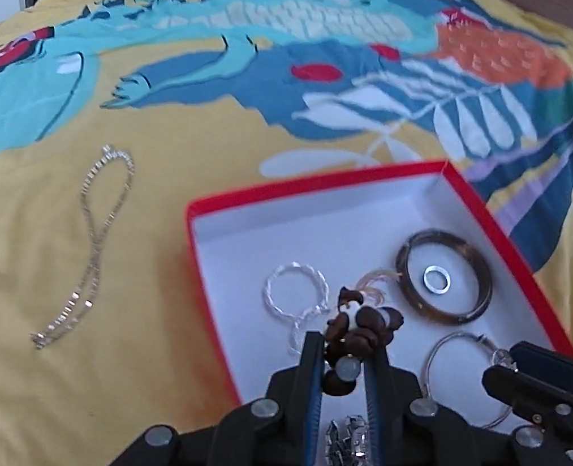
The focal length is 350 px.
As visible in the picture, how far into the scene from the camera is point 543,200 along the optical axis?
26.6 centimetres

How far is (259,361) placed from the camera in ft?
0.619

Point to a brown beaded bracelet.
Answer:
(361, 323)

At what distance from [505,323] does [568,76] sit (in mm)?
437

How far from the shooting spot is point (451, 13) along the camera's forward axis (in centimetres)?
53.8

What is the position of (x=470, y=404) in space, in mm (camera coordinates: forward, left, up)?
(175, -111, -108)

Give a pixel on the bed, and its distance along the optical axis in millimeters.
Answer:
[67, 407], 157 millimeters

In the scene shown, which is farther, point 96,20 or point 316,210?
point 96,20

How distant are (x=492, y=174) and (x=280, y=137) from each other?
210mm

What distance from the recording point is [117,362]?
17.8cm

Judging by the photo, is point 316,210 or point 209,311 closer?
point 209,311

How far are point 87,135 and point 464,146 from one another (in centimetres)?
38.3

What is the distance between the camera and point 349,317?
0.108 meters

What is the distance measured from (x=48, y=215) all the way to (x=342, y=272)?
0.781 feet

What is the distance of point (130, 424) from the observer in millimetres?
157

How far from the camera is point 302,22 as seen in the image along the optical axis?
0.487 m

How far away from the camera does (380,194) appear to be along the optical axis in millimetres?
258

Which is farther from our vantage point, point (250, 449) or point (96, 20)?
point (96, 20)

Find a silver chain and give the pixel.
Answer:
(93, 243)

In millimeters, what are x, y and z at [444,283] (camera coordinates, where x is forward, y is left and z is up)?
(227, -111, -36)
